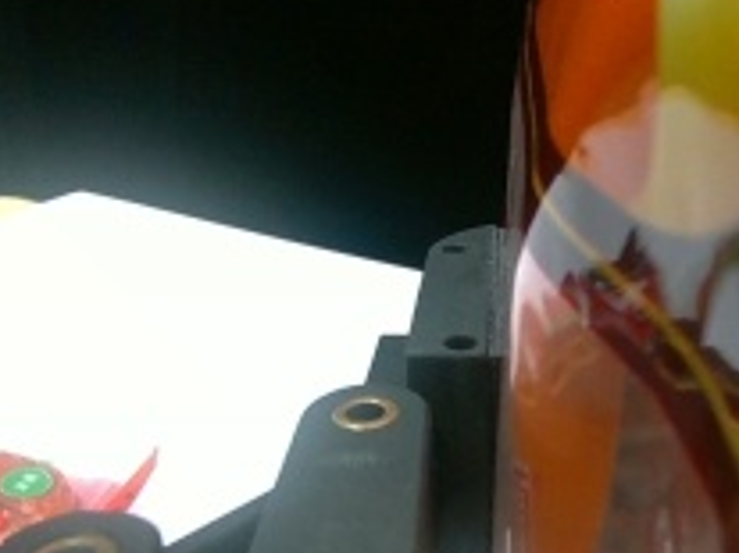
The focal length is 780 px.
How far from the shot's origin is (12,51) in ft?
4.57

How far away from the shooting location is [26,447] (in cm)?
36.1

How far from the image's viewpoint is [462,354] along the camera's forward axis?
0.09 metres

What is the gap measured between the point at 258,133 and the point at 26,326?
0.85 m

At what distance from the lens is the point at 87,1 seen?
1347 millimetres

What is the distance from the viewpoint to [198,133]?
132.0 centimetres

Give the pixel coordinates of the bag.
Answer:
(715, 301)

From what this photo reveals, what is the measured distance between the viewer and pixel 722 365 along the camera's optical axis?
0.06 m

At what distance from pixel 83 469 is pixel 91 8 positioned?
1.16 m

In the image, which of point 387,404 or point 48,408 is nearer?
point 387,404

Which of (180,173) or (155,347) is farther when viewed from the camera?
(180,173)

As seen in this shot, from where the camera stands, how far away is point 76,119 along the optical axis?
141.5 cm

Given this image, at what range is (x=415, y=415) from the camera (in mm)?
78

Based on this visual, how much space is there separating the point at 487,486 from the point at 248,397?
1.073ft

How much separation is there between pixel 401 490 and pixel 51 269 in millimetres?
495

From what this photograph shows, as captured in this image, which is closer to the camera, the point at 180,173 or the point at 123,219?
the point at 123,219

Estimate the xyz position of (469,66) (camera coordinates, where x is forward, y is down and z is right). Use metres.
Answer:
(1.116, -0.301, 0.147)

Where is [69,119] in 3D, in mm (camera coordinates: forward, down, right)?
(1422, -259, -486)
